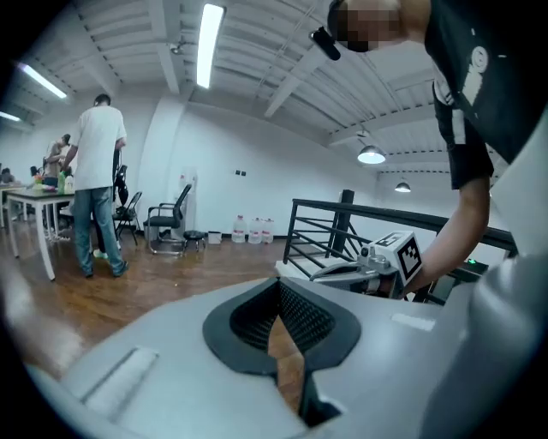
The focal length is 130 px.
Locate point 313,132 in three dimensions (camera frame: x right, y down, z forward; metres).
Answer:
(0.971, -2.069, 2.789)

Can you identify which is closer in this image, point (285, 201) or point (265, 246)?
point (265, 246)

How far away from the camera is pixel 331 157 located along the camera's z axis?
3.16 meters

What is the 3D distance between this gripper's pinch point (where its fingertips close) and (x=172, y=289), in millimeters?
1334

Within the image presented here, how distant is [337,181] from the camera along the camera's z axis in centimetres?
338.2

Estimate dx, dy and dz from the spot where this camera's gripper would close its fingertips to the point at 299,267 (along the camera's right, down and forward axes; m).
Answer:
(0.265, 0.509, 1.238)

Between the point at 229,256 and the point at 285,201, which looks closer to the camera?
the point at 229,256

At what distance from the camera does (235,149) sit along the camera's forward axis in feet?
7.43

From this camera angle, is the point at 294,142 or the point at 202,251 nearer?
the point at 202,251

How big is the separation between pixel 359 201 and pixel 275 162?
320.9 cm

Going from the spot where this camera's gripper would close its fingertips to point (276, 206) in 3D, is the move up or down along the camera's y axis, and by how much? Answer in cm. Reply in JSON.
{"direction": "up", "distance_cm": 28.1}

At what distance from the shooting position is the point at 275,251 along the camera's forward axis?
2.24 metres

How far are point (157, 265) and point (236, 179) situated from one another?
189.3 cm

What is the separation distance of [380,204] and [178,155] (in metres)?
6.41

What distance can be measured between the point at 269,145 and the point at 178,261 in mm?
2580

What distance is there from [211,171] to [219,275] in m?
1.82

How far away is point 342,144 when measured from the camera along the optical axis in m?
3.24

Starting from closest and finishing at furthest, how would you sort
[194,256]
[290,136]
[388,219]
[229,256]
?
[388,219] → [194,256] → [229,256] → [290,136]

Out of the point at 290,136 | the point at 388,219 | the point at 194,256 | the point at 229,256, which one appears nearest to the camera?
the point at 388,219

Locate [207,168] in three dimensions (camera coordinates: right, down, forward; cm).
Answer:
(-121.5, -87.9, 213.7)

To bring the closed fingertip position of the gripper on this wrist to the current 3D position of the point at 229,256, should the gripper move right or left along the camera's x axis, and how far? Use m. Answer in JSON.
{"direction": "left", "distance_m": 0.644}

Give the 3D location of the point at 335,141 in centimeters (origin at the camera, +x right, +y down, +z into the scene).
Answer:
(152.0, -188.7, 279.5)

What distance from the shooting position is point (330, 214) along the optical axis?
327.3 centimetres

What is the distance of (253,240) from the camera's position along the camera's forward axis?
2527 mm

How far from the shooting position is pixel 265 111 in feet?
7.39

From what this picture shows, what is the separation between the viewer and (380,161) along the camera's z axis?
5.987ft

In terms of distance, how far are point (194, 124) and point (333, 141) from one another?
10.232 ft
